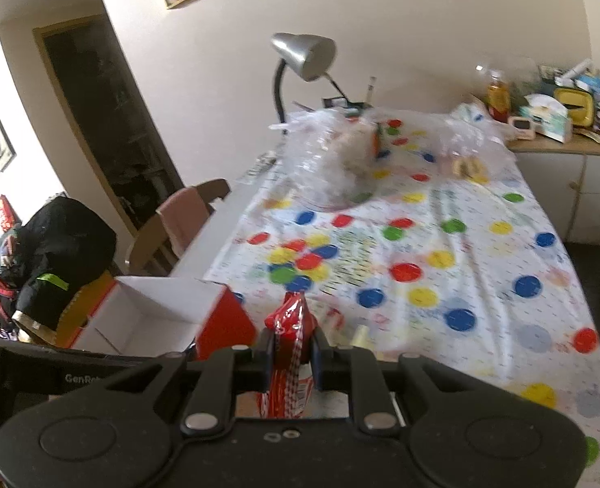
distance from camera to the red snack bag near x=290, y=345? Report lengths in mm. 120 millimeters
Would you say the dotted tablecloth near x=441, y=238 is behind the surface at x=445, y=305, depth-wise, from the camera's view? Yep
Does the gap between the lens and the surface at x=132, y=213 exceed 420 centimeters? Nope
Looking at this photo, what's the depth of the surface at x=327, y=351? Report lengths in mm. 100 millimeters
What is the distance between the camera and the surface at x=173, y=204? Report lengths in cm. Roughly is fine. 88 centimeters
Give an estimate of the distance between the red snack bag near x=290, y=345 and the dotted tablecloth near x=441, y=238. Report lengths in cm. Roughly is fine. 44 centimeters
